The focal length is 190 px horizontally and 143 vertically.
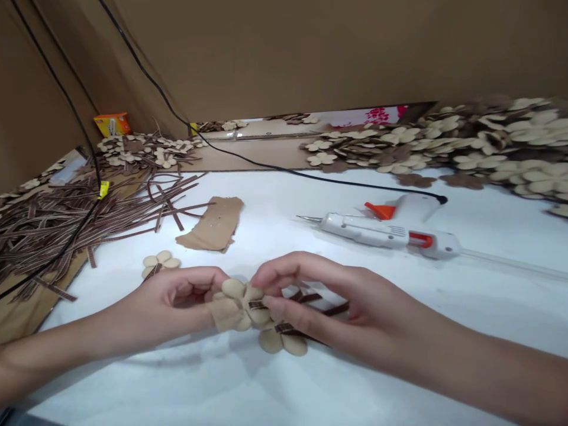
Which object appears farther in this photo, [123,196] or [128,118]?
[128,118]

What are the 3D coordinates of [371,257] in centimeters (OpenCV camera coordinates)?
(8.4, 6.3, 25.7)

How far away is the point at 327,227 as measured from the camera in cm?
26.3

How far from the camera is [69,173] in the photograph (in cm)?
27.3

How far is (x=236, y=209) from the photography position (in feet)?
0.907

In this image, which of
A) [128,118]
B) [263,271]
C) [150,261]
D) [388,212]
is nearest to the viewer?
[263,271]

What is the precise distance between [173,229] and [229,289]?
150mm

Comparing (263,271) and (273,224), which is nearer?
(263,271)

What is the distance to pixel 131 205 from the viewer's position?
246 mm

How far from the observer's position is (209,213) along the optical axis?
0.260 metres

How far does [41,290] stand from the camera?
4.76 inches

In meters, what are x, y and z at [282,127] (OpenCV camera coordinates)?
(-0.006, -0.309, 0.557)

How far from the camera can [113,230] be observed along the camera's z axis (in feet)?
0.661

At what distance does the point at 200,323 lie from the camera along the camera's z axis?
11.1cm

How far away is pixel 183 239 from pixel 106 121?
0.445 metres

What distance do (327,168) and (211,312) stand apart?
1.161ft

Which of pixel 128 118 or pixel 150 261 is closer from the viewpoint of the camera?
pixel 150 261

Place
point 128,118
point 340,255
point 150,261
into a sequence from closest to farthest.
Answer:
point 150,261, point 340,255, point 128,118

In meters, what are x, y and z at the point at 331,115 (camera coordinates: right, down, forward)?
(0.102, -0.311, 0.540)

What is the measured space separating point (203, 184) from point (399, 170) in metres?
0.317

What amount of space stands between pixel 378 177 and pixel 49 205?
1.787ft

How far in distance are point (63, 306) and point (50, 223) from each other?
0.530 feet

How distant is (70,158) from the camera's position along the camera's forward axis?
312mm
